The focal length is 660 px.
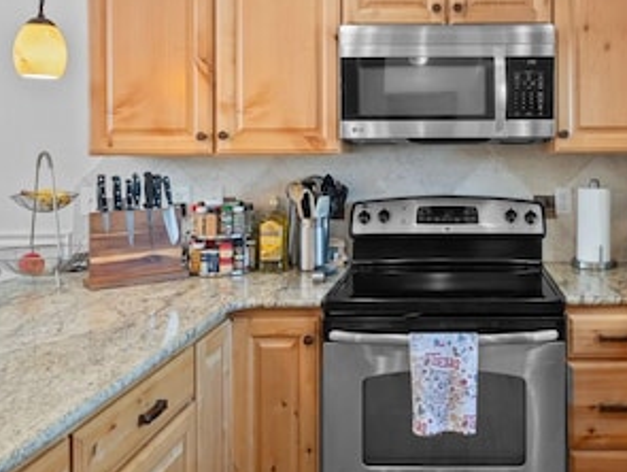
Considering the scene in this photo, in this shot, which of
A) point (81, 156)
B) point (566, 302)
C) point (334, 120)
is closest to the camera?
point (566, 302)

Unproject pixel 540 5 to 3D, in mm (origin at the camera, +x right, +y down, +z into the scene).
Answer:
(804, -819, 2150)

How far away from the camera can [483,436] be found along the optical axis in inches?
80.5

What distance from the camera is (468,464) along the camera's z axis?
6.75ft

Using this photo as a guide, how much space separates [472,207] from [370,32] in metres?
0.78

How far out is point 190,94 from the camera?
2471mm

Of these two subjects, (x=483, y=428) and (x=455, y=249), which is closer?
(x=483, y=428)

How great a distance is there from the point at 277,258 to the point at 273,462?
2.31 ft

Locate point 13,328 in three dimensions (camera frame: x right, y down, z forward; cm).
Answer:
(-72, 21, 190)

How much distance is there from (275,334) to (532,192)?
3.78 feet

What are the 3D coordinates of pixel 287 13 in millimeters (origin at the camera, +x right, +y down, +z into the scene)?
(-86, -801, 2348)

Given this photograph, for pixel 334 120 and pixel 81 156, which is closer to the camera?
pixel 334 120

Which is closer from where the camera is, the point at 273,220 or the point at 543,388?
the point at 543,388

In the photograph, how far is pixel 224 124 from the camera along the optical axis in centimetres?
246

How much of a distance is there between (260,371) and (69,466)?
0.88m

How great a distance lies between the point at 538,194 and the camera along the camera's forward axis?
2549mm

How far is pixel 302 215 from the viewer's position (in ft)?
8.11

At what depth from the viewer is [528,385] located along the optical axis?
6.56ft

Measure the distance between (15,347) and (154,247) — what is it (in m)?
0.71

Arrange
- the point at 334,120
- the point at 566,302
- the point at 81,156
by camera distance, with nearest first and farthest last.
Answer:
the point at 566,302 → the point at 334,120 → the point at 81,156

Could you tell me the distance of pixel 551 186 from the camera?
2534 millimetres

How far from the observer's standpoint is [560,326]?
197cm

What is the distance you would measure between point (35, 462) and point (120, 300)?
924mm
